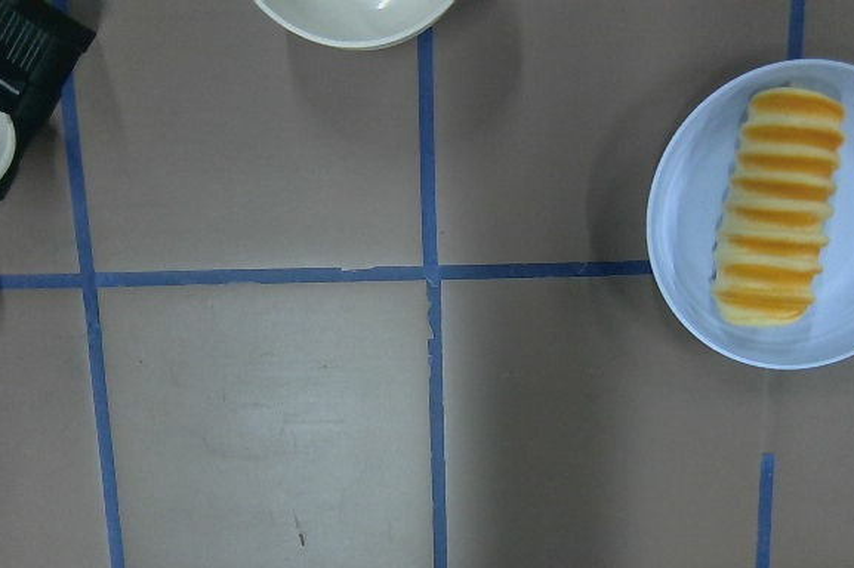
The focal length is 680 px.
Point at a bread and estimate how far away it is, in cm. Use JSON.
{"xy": [770, 237], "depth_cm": 42.9}
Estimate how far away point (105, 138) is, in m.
0.463
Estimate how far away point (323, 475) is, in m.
0.503
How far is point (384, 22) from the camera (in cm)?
44.1
